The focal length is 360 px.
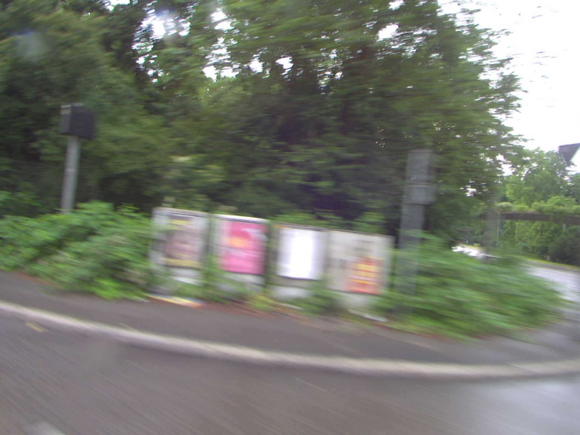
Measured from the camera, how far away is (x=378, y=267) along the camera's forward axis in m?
6.57

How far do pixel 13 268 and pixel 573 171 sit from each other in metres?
10.9

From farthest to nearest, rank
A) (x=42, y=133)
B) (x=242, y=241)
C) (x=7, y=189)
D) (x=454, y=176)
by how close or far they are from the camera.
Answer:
1. (x=454, y=176)
2. (x=7, y=189)
3. (x=42, y=133)
4. (x=242, y=241)

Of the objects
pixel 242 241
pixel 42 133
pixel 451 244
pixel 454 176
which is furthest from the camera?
pixel 451 244

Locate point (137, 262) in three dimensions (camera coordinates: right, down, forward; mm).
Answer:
(-2461, 714, 5918)

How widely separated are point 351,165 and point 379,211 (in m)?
1.89

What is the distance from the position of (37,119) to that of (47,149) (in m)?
2.05

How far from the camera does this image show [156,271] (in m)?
6.08

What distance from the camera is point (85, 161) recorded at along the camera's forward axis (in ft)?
28.9

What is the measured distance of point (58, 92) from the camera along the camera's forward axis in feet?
29.0

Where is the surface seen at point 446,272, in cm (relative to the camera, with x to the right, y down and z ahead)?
(328, 112, 731)

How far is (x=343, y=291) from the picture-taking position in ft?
21.3

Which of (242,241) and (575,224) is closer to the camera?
(242,241)

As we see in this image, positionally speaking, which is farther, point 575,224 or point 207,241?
point 575,224

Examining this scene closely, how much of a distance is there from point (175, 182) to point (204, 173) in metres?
0.76

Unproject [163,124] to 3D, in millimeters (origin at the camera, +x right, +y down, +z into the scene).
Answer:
(-5095, -3595, 14834)

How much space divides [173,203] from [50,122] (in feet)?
10.4

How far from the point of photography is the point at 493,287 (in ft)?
24.9

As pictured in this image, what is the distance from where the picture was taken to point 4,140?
852 cm

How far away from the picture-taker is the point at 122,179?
913 cm

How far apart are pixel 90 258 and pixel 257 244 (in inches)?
102

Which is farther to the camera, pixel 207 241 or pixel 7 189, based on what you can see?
pixel 7 189

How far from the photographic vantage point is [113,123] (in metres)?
12.2
